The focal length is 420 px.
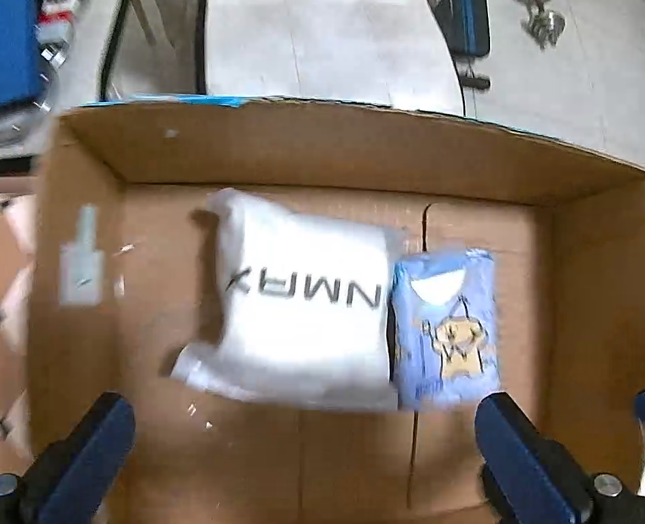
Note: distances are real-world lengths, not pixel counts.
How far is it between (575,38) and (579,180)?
151.5cm

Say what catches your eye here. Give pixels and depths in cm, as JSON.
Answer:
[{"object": "cardboard box", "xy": [599, 301], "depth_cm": 24.8}, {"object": "white packet", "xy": [300, 301], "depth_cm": 21.8}, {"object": "smaller blue packet", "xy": [447, 328], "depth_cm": 24.8}]

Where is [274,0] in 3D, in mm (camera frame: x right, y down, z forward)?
(-74, -435, 602)

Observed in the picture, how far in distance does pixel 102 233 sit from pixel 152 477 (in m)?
0.168

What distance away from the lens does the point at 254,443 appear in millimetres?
260

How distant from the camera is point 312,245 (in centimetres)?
22.2

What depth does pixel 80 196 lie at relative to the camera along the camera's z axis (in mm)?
188

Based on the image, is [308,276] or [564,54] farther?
[564,54]

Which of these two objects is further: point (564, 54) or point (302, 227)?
point (564, 54)

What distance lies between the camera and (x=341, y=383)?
23.4 centimetres

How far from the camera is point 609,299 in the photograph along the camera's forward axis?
0.783 ft

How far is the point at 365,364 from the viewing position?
236 millimetres

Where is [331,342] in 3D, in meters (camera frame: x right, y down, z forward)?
(0.005, 0.044, 0.227)

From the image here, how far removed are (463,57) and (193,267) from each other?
3.764 feet

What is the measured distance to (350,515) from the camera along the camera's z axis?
0.267 m

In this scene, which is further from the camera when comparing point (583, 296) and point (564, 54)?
point (564, 54)

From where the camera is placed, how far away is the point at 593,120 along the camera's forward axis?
47.46 inches

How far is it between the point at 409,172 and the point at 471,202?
74 millimetres
